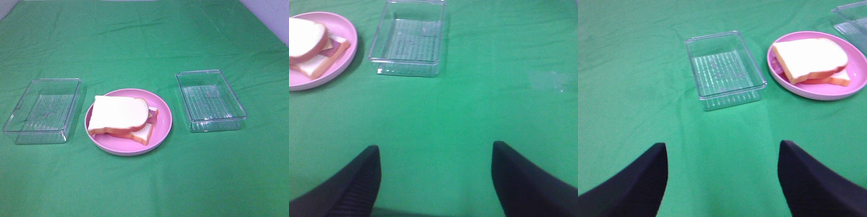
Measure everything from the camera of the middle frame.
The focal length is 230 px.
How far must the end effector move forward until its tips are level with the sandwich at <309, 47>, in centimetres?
33.3 centimetres
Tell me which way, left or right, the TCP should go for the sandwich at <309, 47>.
Left
